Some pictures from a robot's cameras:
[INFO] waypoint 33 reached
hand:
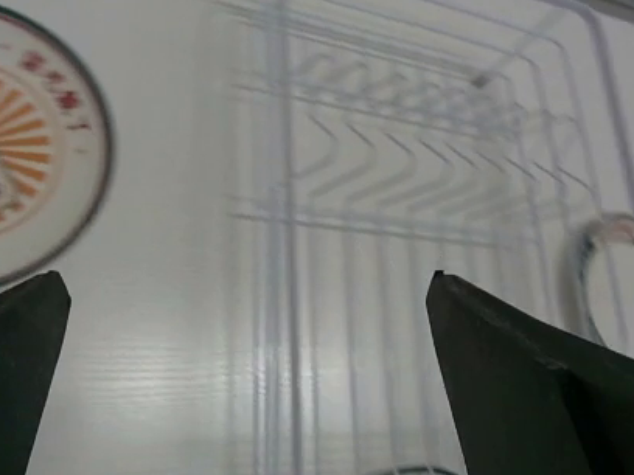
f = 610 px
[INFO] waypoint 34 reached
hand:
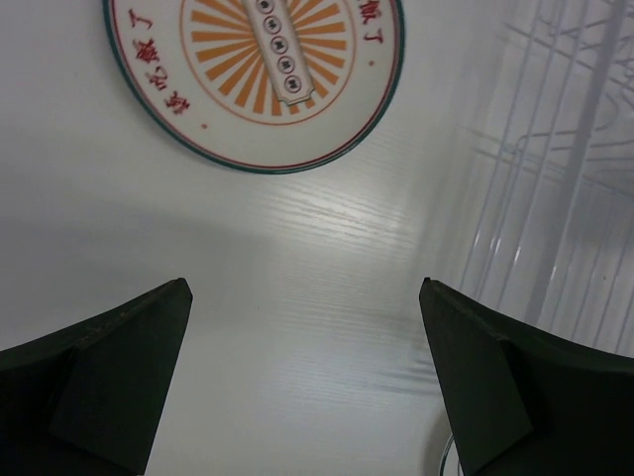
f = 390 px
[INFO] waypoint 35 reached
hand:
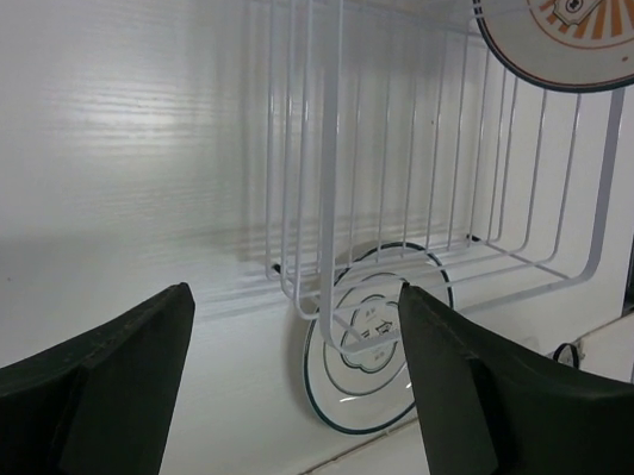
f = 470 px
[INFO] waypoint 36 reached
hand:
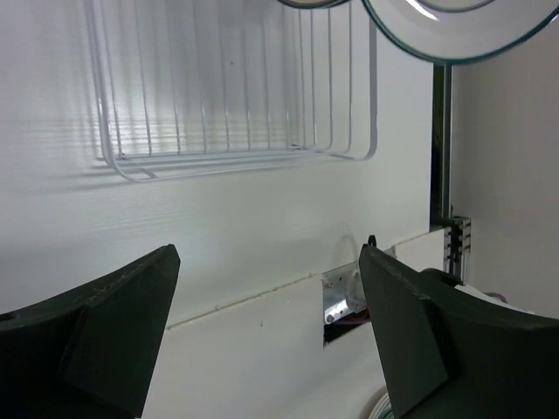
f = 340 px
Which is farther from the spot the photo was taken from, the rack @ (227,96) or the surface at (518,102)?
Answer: surface at (518,102)
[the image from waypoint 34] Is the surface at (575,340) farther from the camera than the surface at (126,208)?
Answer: yes
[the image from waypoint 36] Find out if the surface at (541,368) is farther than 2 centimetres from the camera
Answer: yes
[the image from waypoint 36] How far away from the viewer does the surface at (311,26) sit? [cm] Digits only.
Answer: 48.6
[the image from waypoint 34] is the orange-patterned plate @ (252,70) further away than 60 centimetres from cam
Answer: no
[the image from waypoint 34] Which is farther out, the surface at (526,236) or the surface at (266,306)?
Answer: surface at (526,236)
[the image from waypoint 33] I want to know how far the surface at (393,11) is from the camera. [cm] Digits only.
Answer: 57.4
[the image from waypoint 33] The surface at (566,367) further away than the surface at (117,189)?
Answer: no
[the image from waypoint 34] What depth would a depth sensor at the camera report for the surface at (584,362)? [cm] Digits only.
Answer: 6.6
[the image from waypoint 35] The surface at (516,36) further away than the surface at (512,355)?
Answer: yes
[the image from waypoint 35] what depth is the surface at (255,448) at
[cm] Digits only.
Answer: 37.7
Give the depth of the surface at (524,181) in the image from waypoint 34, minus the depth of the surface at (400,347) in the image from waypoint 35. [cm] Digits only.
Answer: -10.3
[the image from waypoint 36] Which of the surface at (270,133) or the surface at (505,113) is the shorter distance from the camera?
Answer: surface at (270,133)
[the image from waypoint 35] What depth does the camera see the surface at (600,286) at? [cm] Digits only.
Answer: 69.4
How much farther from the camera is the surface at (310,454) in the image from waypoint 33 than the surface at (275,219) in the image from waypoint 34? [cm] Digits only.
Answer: 13.3
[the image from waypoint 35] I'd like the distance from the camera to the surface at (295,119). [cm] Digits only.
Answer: 34.4
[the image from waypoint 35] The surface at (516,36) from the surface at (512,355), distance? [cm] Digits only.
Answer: 35.6
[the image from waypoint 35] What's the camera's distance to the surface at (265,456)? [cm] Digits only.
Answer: 38.5
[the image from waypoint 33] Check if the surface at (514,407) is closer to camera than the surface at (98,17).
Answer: yes
